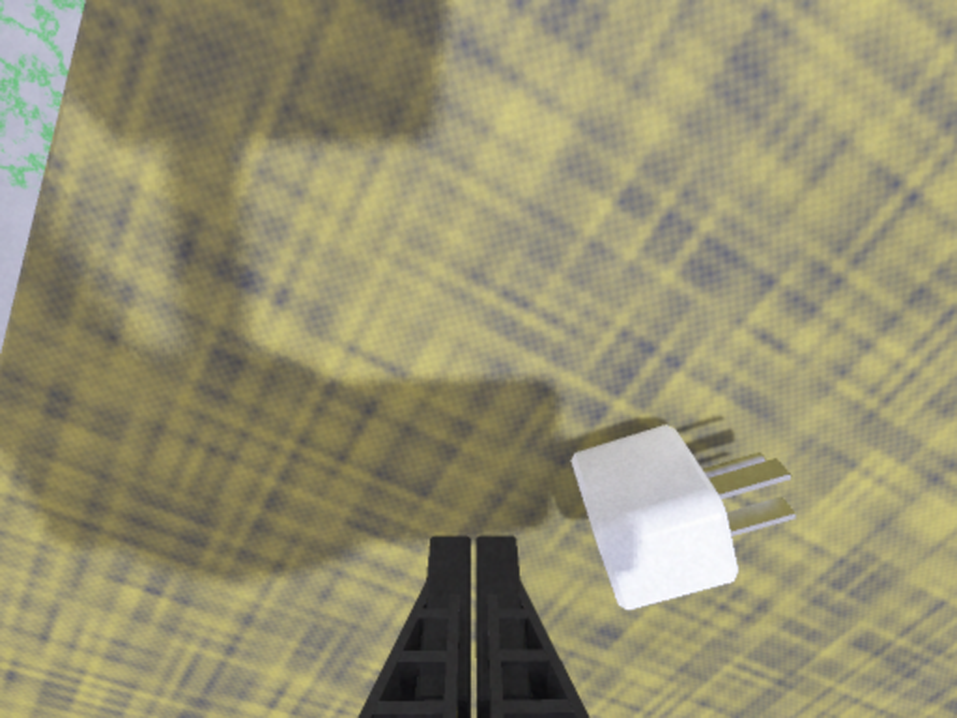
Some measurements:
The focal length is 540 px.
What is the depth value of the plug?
4.7 inches.
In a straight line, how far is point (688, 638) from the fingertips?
4.7 inches.
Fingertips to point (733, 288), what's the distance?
3.5 inches.
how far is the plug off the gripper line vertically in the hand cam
0.2 inches up.
